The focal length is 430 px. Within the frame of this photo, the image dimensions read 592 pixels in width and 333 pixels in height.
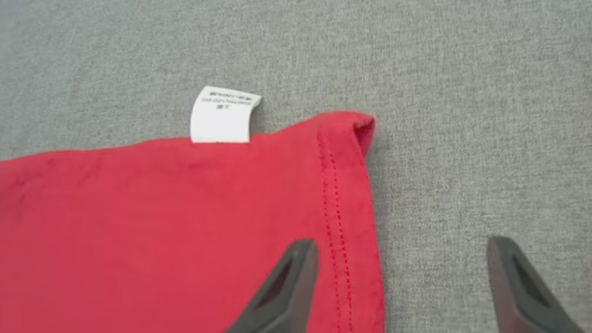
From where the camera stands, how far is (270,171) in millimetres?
185

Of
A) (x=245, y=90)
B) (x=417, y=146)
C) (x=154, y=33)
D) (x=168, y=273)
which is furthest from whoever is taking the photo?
(x=154, y=33)

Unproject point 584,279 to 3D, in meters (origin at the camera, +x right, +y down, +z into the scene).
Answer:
(0.098, 0.038, 0.128)

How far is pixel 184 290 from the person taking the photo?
0.187 meters

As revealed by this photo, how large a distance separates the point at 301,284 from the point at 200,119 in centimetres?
12.8

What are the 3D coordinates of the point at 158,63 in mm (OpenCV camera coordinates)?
(-70, -53, 251)

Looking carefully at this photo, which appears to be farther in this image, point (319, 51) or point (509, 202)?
point (319, 51)

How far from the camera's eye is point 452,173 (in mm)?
161

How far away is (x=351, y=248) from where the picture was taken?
6.21 inches

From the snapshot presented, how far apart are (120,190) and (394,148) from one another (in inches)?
5.16

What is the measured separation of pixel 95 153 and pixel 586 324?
230 mm

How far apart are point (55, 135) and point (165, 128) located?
7.2cm

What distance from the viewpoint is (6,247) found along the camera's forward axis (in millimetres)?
237

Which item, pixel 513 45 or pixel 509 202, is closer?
pixel 509 202

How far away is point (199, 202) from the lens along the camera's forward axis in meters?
0.199

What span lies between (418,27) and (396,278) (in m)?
0.113

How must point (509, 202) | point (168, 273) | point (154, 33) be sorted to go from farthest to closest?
point (154, 33) → point (168, 273) → point (509, 202)

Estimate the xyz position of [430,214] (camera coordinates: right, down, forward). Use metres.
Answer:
(0.051, 0.018, 0.158)

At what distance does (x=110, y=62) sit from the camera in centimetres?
26.8

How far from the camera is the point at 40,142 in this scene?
264mm

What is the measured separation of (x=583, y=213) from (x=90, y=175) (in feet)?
0.725

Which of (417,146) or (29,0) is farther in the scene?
(29,0)

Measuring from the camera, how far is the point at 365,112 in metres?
0.186
